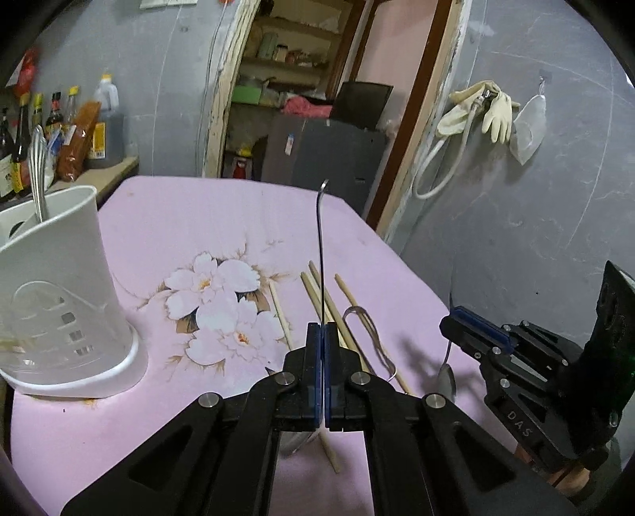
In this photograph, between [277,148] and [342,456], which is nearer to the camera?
[342,456]

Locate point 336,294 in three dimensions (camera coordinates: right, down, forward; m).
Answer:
(0.019, 0.028, 0.261)

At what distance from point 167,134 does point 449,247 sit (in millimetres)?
1016

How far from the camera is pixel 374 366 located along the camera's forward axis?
196 mm

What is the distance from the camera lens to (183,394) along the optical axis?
0.133m

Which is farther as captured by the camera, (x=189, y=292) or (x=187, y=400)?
(x=189, y=292)

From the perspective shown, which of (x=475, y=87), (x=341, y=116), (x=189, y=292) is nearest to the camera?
(x=189, y=292)

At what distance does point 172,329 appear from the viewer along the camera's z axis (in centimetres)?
17.1

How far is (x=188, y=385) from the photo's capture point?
14.0 cm

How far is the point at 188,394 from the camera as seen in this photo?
0.135m

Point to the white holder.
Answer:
[60, 302]

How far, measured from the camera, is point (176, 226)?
0.280 m

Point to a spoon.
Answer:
(320, 254)

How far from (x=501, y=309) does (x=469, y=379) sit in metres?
0.621

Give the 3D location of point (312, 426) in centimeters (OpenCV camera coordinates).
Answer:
(-0.2, 5.1, 6.6)

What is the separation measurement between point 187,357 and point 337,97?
168.2cm

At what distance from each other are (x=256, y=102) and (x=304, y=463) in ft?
6.158

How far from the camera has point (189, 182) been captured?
384mm

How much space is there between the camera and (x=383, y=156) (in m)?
1.180
